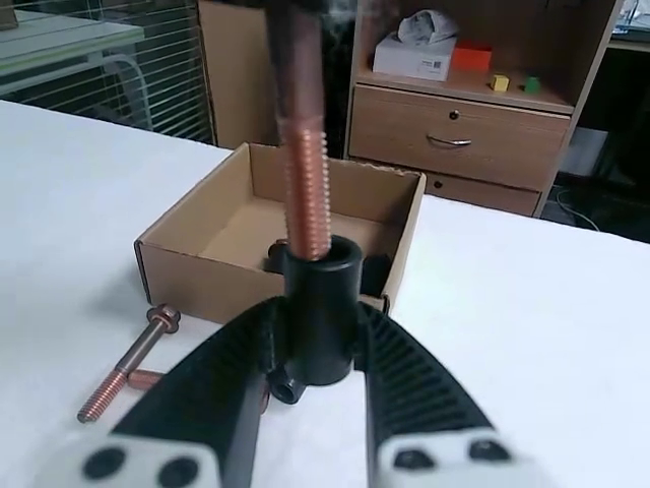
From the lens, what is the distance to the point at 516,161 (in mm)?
1084

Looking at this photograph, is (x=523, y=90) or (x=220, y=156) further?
(x=523, y=90)

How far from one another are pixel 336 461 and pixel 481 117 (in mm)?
983

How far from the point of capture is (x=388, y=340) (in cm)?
11.0

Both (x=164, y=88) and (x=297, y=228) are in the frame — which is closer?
(x=297, y=228)

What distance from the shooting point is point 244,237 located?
35.5 cm

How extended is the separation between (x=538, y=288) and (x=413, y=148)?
86.4 centimetres

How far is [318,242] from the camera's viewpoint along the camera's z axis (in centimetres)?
10.5

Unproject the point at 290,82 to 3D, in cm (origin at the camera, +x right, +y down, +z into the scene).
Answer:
(-0.8, -3.1, 8.8)

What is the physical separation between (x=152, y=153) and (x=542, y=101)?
0.876m

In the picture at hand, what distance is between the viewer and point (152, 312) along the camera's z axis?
26.7 centimetres

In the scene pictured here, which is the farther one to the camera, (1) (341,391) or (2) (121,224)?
(2) (121,224)

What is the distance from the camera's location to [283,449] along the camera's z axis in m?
0.219

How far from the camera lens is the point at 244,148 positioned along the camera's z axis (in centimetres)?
37.1

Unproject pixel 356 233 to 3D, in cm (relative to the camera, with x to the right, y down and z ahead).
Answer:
(1.8, -0.9, 37.0)

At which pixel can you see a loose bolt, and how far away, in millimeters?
(127,367), 240 millimeters

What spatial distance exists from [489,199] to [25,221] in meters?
1.030

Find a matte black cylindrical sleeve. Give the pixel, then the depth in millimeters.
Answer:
(323,295), 110 millimeters

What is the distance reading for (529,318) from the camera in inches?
12.02
